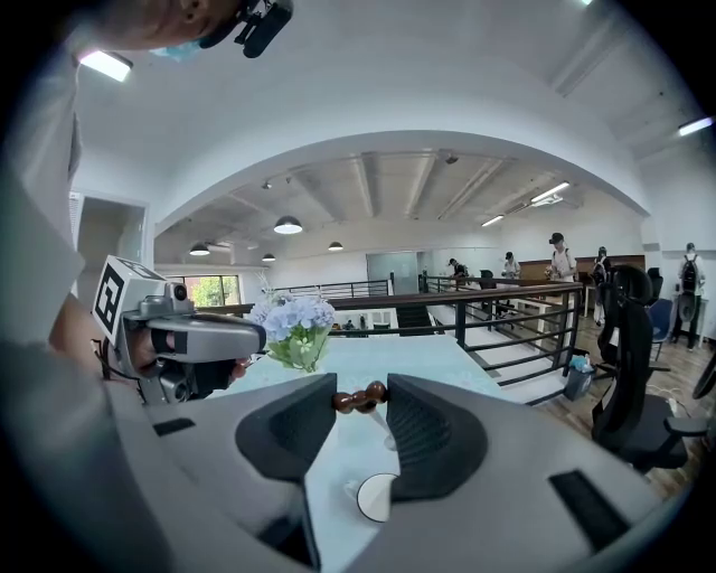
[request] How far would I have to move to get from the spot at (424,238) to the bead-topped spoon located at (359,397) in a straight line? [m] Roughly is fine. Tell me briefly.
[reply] Straight line: 5.7m.
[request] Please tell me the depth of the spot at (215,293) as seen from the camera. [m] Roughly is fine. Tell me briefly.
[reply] 5.0m from the camera.
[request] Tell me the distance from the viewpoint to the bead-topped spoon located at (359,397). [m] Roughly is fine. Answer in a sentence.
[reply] The depth is 0.1m.
